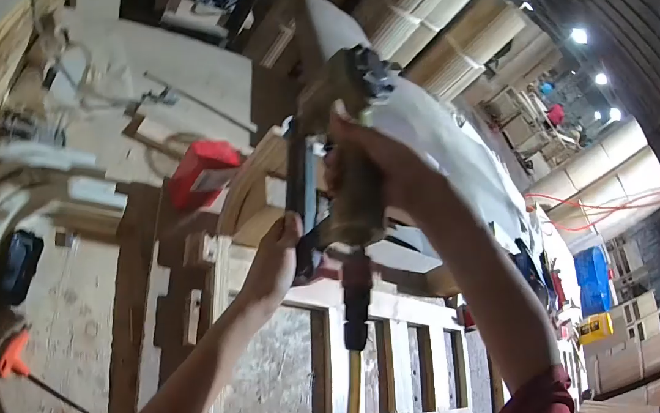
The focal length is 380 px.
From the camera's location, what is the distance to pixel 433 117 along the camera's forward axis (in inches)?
56.16

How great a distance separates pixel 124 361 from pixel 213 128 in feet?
1.649

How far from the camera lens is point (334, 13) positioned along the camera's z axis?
3.863 ft

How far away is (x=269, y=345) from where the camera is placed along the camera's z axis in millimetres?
521

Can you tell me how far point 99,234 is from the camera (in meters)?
0.483

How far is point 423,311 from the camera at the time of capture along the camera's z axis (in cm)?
77.5

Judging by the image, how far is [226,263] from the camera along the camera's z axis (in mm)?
521

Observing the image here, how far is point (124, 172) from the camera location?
1.864 feet

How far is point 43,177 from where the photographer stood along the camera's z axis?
1.338 feet

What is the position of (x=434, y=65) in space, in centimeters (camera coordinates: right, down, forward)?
(68.6, -87.6, 217.0)

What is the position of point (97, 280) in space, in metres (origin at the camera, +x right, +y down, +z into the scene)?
(-0.326, 0.100, 0.450)

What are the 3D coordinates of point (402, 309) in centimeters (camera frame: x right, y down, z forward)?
(15.1, 19.8, 73.0)

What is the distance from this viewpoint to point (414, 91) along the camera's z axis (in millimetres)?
1461
